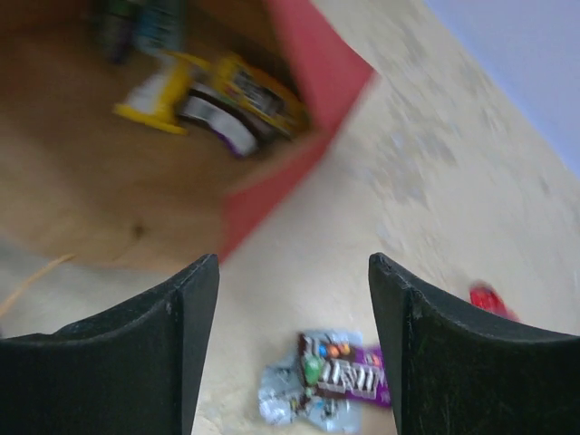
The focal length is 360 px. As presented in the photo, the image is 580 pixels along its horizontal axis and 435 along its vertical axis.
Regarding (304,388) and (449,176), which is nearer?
(304,388)

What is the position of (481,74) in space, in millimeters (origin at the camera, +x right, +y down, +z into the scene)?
(298, -237, 566)

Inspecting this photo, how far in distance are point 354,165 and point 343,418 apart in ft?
0.904

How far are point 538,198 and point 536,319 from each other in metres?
0.178

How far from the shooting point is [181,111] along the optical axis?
375 millimetres

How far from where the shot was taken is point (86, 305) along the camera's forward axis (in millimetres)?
310

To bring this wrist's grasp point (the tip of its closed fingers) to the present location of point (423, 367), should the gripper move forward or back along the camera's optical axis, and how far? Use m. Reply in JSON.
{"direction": "back", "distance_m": 0.064}

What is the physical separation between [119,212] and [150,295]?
9.10 inches

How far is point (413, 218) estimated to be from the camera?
430 millimetres

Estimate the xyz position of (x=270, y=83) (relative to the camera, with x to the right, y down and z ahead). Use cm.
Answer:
(-2.8, -15.0, 38.5)

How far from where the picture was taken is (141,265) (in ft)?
0.809

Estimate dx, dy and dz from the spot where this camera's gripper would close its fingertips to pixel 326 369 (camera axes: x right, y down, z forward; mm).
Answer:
(28, 112, 159)

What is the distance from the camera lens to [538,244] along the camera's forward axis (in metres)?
0.467

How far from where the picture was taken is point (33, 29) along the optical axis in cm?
33.2

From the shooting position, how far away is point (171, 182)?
13.72 inches

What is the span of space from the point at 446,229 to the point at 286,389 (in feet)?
0.880

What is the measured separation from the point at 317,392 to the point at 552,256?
1.220ft

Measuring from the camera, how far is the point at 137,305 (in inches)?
3.56

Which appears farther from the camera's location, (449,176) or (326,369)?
(449,176)

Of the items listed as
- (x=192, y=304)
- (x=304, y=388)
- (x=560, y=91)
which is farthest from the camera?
(x=560, y=91)

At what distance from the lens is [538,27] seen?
49.9cm

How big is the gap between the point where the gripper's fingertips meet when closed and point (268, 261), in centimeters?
21.9

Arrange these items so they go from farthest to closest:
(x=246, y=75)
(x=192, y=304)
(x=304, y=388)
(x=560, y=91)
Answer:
1. (x=560, y=91)
2. (x=246, y=75)
3. (x=304, y=388)
4. (x=192, y=304)

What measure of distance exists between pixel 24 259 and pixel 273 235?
22.7 centimetres

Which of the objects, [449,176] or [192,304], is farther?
[449,176]

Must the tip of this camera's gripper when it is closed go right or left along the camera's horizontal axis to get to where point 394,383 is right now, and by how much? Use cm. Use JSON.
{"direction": "right", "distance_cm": 3.3}

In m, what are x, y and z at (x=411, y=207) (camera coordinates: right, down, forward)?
(0.142, -0.018, 0.435)
